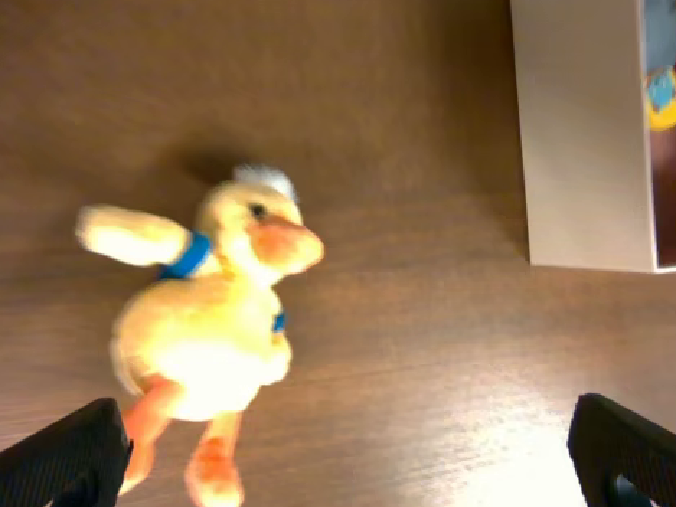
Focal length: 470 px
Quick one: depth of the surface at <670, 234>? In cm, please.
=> It's 32.4 centimeters away.
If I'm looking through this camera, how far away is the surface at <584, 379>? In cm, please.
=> Depth: 31.3 centimeters.
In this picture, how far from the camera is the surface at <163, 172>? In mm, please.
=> Looks like 241 millimeters.
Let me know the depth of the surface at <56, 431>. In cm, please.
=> 7.8 centimeters.
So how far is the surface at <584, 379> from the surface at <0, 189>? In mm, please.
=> Roughly 359 millimeters.
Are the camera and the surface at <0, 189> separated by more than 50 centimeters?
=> No.
